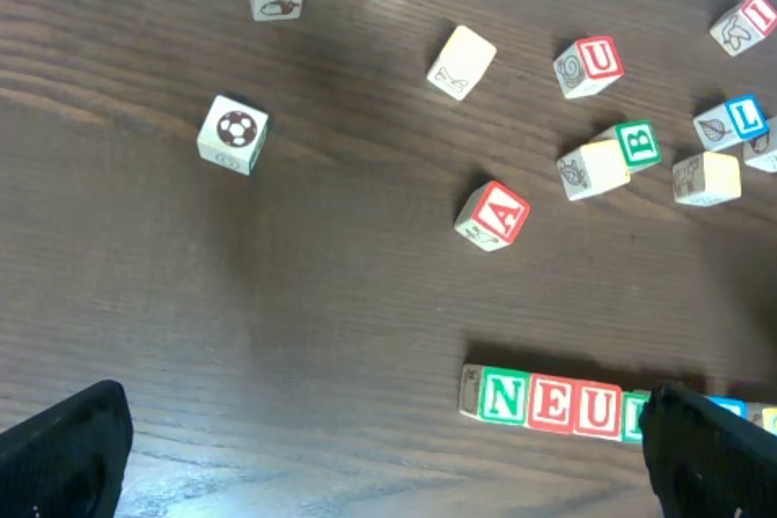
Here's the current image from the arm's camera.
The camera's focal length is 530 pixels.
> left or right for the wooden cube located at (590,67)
right
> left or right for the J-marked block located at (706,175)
right
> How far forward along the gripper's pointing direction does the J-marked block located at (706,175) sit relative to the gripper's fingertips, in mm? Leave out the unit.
269
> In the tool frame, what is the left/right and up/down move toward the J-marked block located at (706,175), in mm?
223 right and 55 down
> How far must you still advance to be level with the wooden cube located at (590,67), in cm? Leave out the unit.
29.7
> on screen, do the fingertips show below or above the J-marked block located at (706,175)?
below
